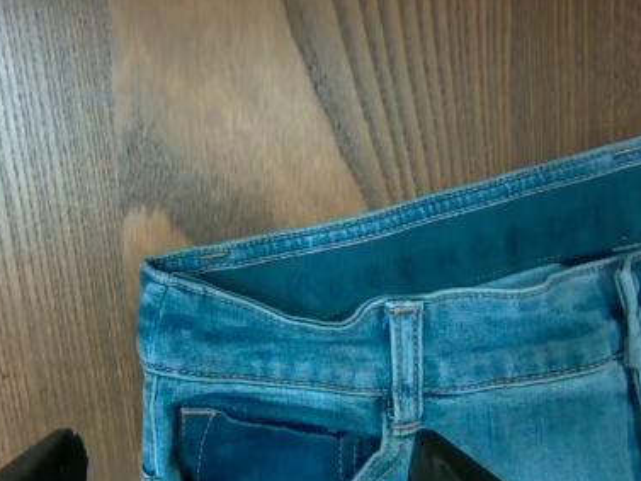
What depth would a depth sensor at the camera report for the surface at (x=388, y=277)? Tell me briefly. -> The surface at (x=388, y=277) has a depth from the camera of 216 mm.
What depth would a depth sensor at the camera report for the surface at (x=215, y=413)? Tell me briefly. -> The distance between the lens and the surface at (x=215, y=413) is 203 mm.
quick q: the surface at (x=92, y=80) under 300 mm from the cam? Yes or no? -> Yes.
What depth would a depth sensor at the camera report for the surface at (x=208, y=478)? Tell me briefly. -> Along the camera's viewing axis, the surface at (x=208, y=478) is 205 mm out.
